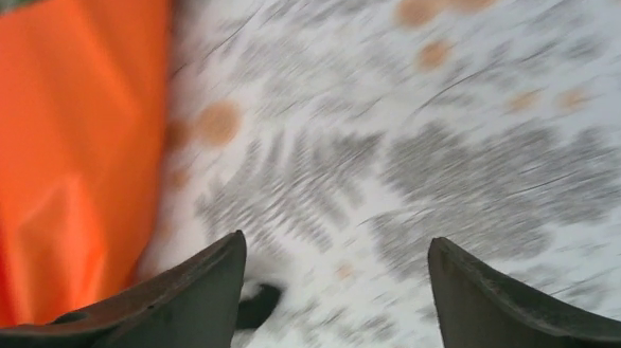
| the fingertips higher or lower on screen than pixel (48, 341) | higher |
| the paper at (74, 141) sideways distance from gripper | 0.184 m to the left |
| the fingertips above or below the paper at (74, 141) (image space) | below |
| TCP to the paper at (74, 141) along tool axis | 0.130 m |
